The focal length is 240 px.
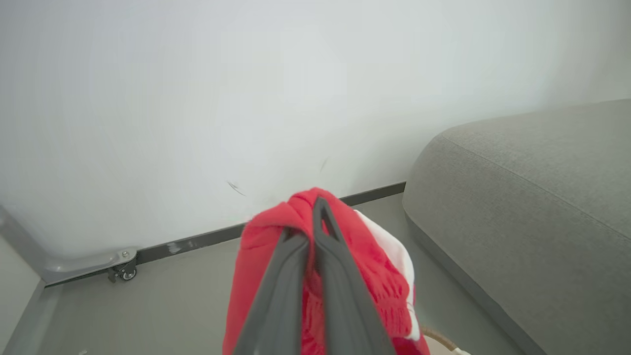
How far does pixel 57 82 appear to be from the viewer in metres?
0.421

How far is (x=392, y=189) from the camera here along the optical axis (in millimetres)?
909

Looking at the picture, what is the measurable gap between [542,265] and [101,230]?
93.0cm

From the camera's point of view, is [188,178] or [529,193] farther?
[188,178]

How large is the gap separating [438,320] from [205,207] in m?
0.659

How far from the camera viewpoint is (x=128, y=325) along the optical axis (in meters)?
0.537

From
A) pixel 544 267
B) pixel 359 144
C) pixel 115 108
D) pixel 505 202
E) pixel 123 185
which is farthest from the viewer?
pixel 359 144

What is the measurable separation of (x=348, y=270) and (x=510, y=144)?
0.533 meters

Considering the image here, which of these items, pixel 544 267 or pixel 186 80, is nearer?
pixel 544 267

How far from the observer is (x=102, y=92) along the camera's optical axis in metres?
0.455

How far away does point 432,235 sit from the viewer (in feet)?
1.907

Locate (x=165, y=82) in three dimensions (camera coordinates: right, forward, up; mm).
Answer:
(-311, 486, 220)

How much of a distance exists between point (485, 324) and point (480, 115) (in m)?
0.690

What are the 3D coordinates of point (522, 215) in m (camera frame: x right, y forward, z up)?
(0.340, 0.383, -0.045)

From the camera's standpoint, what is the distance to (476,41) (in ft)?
2.197

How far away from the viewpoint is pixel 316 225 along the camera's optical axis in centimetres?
8.2

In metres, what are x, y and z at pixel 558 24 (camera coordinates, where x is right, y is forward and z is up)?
(0.791, 0.719, 0.535)

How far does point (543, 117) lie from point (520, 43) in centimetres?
37.0

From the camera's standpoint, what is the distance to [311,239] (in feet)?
0.252

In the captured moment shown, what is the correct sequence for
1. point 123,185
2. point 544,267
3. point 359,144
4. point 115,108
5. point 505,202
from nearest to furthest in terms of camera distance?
point 544,267
point 505,202
point 115,108
point 123,185
point 359,144

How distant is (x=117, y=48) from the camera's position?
0.429m

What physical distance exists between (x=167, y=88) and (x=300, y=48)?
0.988 feet

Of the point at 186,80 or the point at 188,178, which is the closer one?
the point at 186,80
